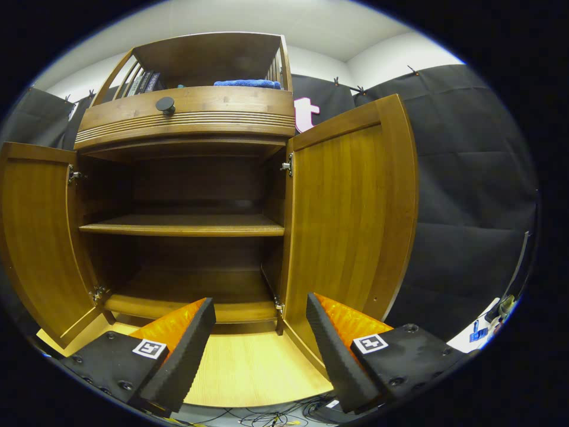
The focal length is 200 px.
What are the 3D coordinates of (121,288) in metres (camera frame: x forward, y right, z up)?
(0.450, -0.588, -0.318)

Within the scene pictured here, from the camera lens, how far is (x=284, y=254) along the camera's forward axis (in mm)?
469

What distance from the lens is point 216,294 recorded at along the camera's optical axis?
1.906 ft

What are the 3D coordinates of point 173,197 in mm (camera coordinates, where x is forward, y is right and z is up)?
(688, -458, 78)

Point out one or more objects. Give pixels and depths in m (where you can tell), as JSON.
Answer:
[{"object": "black knob", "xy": [165, 106], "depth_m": 0.274}, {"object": "blue cloth", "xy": [246, 83], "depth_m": 0.392}, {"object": "light wooden board", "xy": [248, 367]}, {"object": "wooden shoe cabinet", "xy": [189, 225]}]

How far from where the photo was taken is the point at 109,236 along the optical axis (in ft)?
1.45

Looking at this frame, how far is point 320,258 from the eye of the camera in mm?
324

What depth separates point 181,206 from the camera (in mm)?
705

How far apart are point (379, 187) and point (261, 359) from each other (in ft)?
1.83

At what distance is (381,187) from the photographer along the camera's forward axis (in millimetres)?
197

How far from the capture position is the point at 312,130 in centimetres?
31.6

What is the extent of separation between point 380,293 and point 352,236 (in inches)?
3.75

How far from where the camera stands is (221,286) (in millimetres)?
649

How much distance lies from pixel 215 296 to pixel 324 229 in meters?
0.49

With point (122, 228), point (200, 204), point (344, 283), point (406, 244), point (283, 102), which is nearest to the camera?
point (406, 244)

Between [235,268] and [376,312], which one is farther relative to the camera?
[235,268]

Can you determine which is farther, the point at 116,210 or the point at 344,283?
the point at 116,210

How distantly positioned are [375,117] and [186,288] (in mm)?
764
